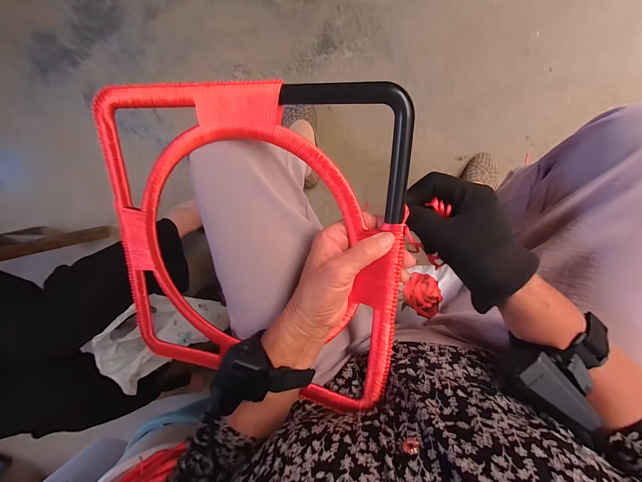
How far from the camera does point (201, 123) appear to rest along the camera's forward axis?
0.28m

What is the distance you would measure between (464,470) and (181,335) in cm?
49.1

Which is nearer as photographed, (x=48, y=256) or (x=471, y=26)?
(x=471, y=26)

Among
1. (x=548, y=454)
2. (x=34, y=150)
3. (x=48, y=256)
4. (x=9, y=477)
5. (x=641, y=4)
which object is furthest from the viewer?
(x=34, y=150)

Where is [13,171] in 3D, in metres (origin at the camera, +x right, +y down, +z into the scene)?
(-1.324, -0.297, 1.204)

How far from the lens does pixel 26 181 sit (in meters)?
1.25

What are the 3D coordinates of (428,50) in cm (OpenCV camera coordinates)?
(27.9, -49.5, 72.8)

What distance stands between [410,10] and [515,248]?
0.78 metres

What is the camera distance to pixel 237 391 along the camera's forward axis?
24.8 centimetres

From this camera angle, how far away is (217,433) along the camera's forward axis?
280 millimetres

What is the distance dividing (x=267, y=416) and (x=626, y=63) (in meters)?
1.10

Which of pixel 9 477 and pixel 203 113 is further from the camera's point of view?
pixel 9 477

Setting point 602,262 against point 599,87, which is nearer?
point 602,262

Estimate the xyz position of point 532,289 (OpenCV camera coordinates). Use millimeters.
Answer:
(179, 41, 237)

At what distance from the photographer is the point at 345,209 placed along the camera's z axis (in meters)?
0.27

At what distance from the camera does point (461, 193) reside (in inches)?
9.68

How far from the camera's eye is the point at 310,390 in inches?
12.69

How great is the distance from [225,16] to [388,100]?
81.3 centimetres

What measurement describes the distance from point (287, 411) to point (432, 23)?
912 mm

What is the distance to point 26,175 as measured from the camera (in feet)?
4.08

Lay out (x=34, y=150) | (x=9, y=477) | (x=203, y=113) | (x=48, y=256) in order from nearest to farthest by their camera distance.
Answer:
(x=203, y=113) < (x=48, y=256) < (x=9, y=477) < (x=34, y=150)

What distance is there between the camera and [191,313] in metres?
0.37

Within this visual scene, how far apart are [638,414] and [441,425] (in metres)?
0.17
